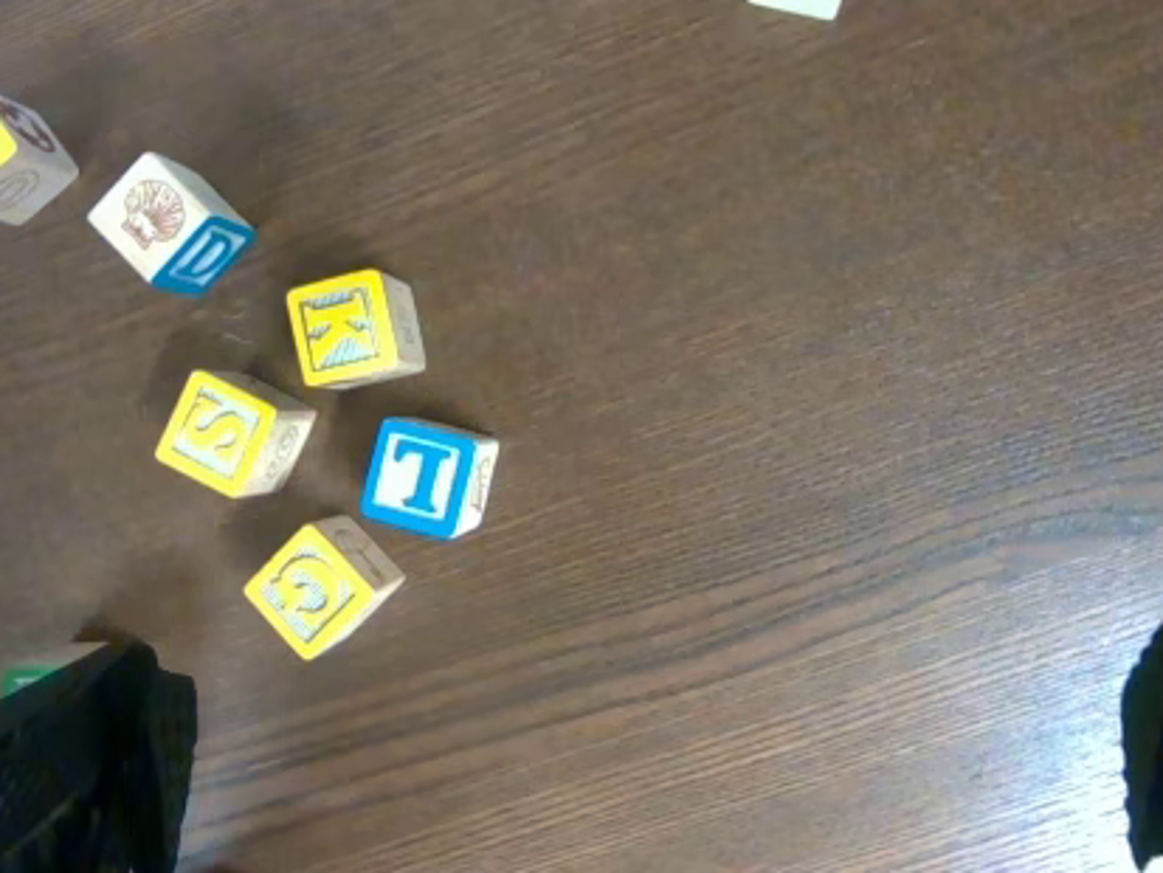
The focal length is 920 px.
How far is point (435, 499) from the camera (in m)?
0.270
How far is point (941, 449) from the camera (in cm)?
28.8
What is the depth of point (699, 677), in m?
0.290
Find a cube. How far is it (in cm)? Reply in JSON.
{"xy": [328, 578], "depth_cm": 27.2}
